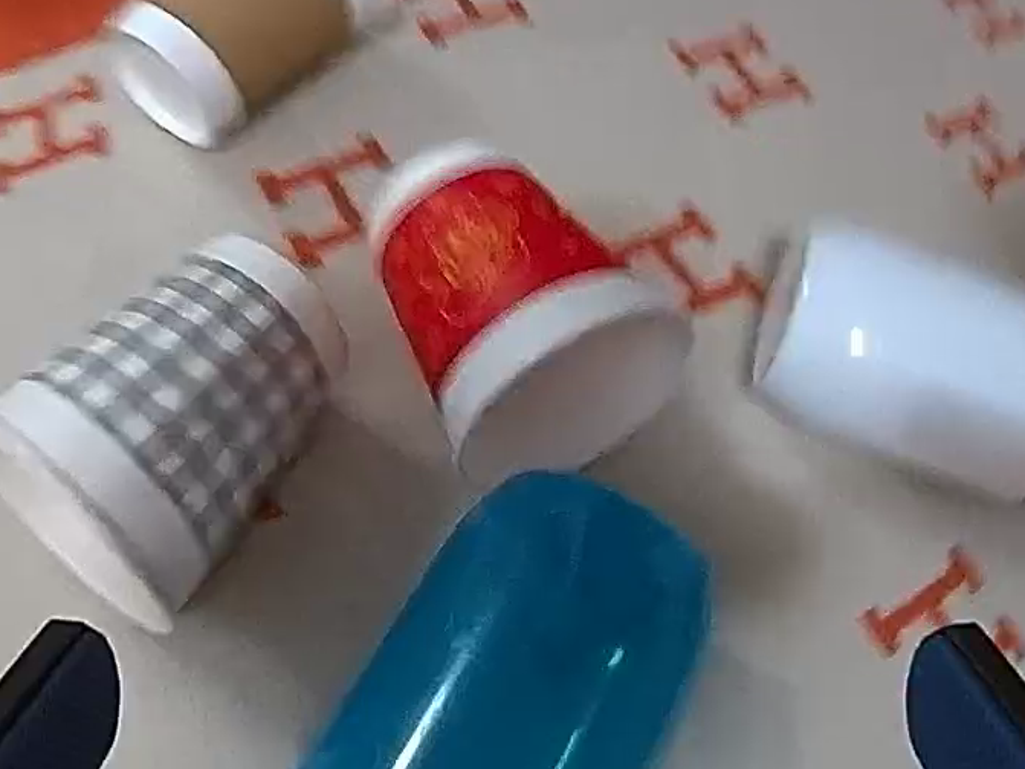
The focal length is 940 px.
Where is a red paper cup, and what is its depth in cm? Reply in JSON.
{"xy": [523, 309], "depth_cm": 21.9}
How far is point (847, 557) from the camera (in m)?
0.265
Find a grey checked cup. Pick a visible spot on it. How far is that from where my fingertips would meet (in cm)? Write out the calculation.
Where the fingertips would meet: at (498, 611), depth ~ 13.1 cm
Grey checked cup: at (171, 431), depth ~ 19.8 cm
Forward = object depth - fingertip depth = 19.8 - 13.1 = 6.7 cm
Right of the fingertips ~ -7.2 cm
Down from the fingertips ~ -2.0 cm
Straight-line distance = sqrt(forward**2 + right**2 + down**2) = sqrt(6.7**2 + (-7.2)**2 + (-2.0)**2) = 10.0 cm
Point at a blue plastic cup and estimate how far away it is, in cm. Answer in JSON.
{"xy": [507, 707], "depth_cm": 18.4}
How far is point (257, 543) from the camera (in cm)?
24.8
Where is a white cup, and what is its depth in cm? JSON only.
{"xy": [920, 363], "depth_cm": 24.5}
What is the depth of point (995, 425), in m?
0.241
